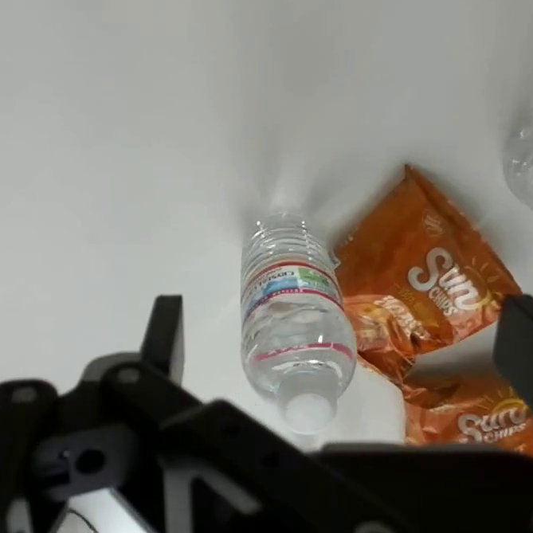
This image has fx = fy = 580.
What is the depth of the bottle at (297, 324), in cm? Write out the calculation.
True span ≈ 5.8 cm
Edges: (242, 324), (350, 324)
Apparent span = 350 − 242 = 108 px
Distance from the camera = focal length × true span ÷ apparent span = 580 × 5.8 ÷ 108 = 31.1 cm
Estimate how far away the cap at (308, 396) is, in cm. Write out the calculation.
True span ≈ 3.2 cm
Edges: (308, 369), (308, 433)
Apparent span = 433 − 369 = 64 px
Distance from the camera = focal length × true span ÷ apparent span = 580 × 3.2 ÷ 64 = 29.0 cm
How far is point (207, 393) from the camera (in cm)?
50.9
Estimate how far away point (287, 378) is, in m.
0.287
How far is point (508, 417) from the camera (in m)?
0.466
